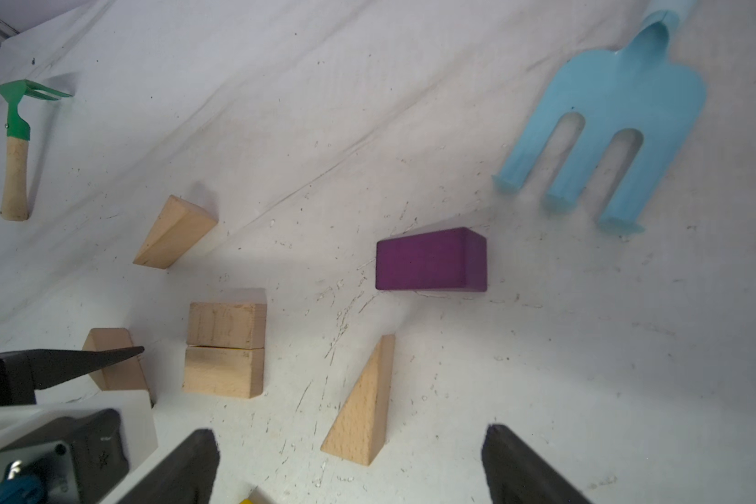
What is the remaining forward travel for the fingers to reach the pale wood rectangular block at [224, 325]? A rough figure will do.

5 inches

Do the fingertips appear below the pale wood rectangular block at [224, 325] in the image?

yes

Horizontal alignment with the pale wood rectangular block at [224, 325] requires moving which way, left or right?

left

